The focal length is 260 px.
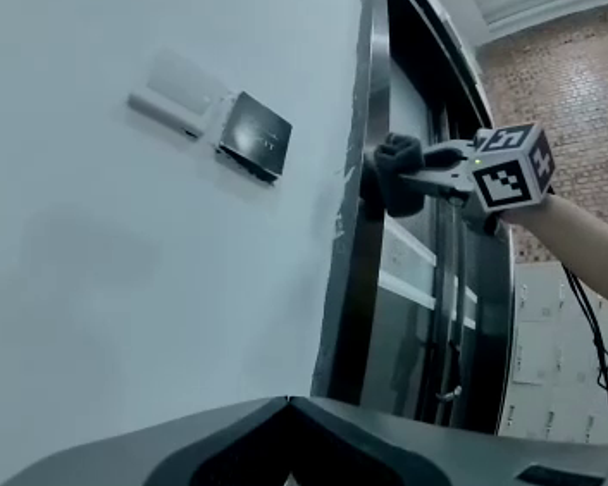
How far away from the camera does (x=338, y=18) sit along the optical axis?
481 mm

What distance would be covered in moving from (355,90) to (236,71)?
0.25 metres

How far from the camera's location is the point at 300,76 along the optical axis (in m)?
0.37

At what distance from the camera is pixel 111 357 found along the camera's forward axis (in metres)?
0.17

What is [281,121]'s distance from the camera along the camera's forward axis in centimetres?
32.5

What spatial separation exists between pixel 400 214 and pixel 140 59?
1.291 feet

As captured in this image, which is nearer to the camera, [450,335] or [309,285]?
[309,285]

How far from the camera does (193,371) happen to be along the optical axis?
21.9 centimetres

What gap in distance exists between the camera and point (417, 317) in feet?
3.00

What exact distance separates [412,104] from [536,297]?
5.107ft

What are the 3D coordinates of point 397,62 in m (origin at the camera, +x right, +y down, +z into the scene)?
(0.470, -0.912, 1.143)

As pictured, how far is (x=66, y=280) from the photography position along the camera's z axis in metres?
0.16

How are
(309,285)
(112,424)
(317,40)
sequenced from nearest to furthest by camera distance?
(112,424) < (309,285) < (317,40)

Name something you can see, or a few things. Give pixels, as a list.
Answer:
- brick wall (607, 99)

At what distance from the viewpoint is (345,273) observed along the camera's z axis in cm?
33.5

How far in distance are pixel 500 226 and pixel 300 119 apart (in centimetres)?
30.7

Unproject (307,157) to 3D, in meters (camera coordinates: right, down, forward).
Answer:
(0.005, -0.120, 0.358)

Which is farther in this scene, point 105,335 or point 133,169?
point 133,169
